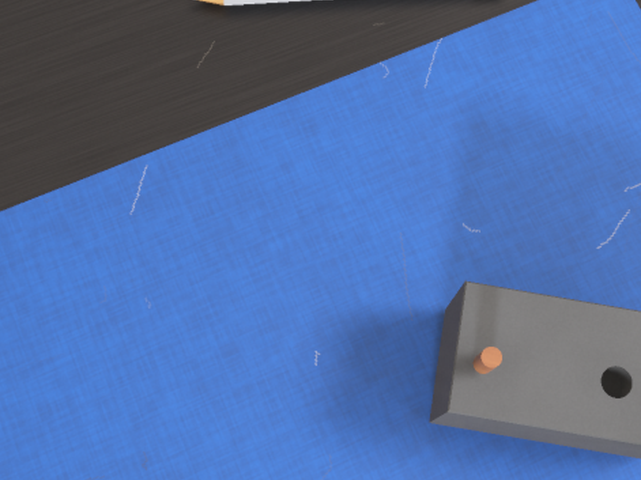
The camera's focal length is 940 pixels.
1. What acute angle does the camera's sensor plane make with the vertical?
About 75°
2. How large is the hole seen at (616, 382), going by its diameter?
About 0.010 metres
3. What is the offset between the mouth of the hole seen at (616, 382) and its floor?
About 0.011 metres
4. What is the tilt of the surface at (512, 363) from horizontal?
About 0°
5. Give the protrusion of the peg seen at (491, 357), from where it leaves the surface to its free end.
About 0.015 metres
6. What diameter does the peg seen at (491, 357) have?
About 0.006 metres
